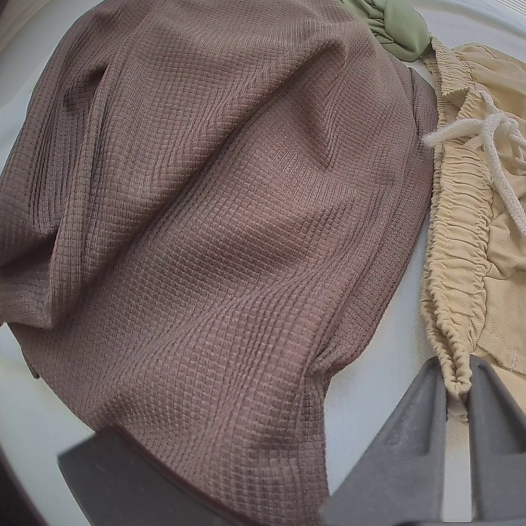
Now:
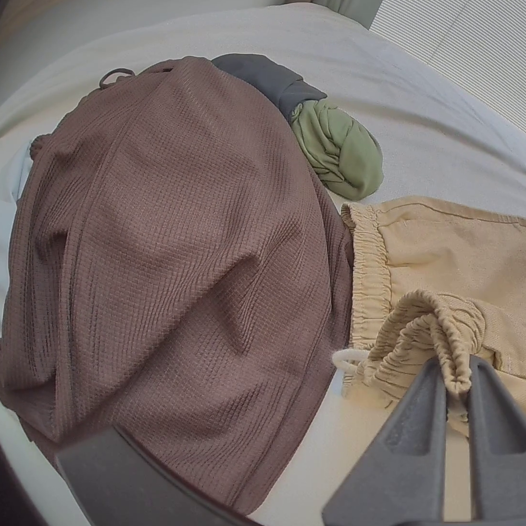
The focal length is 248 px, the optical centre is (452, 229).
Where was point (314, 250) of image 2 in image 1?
[389, 74]
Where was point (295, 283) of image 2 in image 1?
[377, 96]
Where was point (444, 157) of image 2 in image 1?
[479, 35]
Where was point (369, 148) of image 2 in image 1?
[411, 11]
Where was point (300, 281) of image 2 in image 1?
[381, 95]
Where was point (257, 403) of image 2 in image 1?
[350, 218]
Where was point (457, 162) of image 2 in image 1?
[493, 40]
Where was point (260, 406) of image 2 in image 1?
[354, 220]
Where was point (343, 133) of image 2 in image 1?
out of view
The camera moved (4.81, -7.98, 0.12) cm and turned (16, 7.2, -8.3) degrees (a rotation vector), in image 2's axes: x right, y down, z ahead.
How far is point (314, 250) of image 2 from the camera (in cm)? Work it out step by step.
Same point in image 1: (389, 74)
Lens distortion: too large to triangulate
Estimated depth: about 16.1 cm
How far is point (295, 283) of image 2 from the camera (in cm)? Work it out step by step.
Same point in image 1: (377, 96)
Lens distortion: too large to triangulate
Estimated depth: about 13.9 cm
